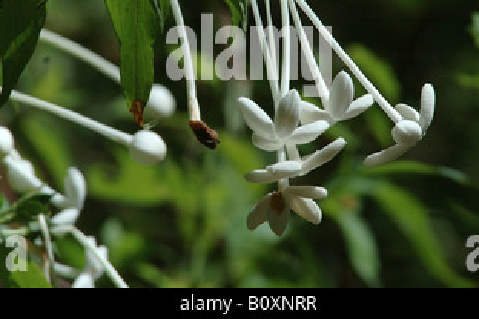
How long is the white flower petal at (427, 106) from one end to the other? -> 0.6 in
How much jaw opening does the white flower petal at (427, 106) require? -> 0.2 in
